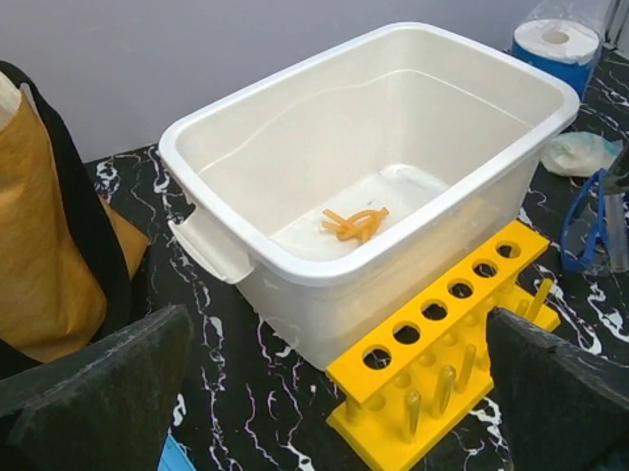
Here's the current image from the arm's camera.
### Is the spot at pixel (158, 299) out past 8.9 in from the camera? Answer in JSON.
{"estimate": true}

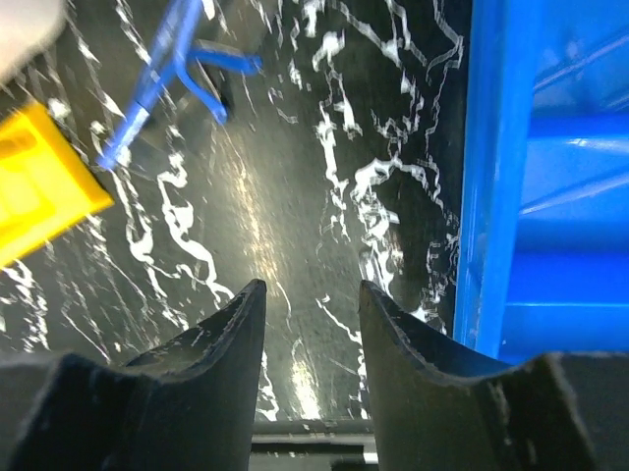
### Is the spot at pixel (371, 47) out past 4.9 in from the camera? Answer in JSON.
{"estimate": true}

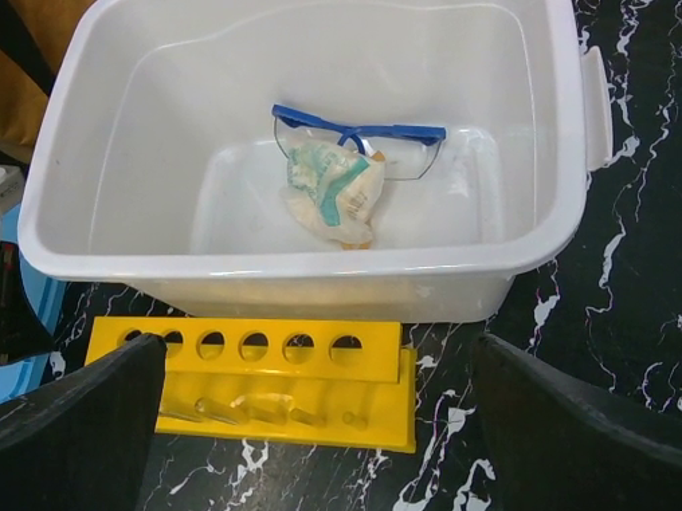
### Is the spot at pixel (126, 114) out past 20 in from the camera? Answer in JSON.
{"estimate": false}

